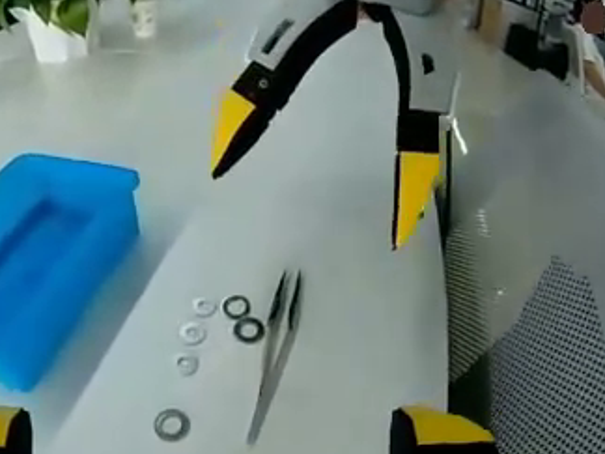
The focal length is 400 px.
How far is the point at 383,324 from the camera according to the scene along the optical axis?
25.2 cm

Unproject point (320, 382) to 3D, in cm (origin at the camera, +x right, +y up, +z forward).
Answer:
(1.3, -8.8, 21.5)

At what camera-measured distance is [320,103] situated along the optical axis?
49.0cm

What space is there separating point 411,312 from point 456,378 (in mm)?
60

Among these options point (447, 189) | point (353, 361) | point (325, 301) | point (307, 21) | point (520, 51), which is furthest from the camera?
point (520, 51)

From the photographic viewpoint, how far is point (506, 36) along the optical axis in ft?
13.089

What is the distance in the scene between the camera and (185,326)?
22.9cm

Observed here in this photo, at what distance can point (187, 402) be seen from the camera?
19.3cm

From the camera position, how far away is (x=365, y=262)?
0.291 metres

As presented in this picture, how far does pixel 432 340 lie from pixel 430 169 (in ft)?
0.390

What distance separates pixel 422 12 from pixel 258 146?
9.51 inches

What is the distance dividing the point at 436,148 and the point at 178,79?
44.6cm

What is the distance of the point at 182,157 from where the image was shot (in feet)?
1.201

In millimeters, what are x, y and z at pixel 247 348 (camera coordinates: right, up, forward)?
(-31, -72, 225)

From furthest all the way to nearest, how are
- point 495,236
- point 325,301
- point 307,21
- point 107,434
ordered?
point 495,236, point 325,301, point 307,21, point 107,434

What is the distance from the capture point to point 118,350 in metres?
0.208

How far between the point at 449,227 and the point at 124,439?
0.311 m

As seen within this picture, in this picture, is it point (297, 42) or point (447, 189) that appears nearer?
point (297, 42)

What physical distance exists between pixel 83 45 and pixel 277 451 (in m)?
0.716

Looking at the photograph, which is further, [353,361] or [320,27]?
[353,361]

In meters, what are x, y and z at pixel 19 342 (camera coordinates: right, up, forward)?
(-0.141, -0.060, 0.157)

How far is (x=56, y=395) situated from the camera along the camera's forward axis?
177 millimetres
